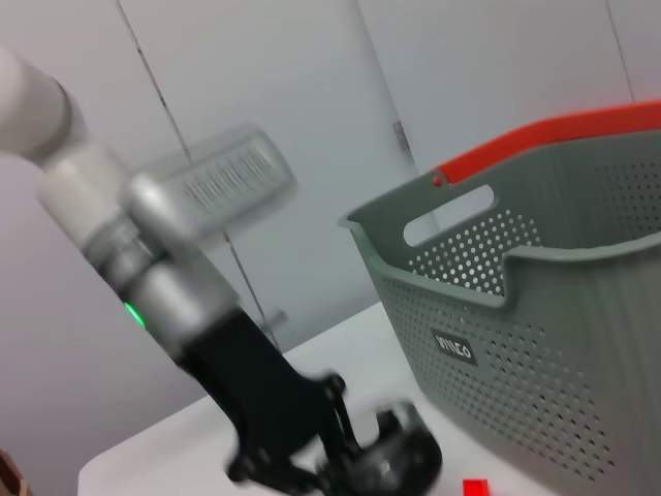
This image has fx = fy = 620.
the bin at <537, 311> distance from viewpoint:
33.9 cm
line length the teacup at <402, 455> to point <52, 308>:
60.0 cm
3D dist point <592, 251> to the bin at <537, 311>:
6.1 cm
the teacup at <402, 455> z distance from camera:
40.0 cm
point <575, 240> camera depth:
66.9 cm
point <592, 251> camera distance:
28.7 cm
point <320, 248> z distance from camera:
91.1 cm
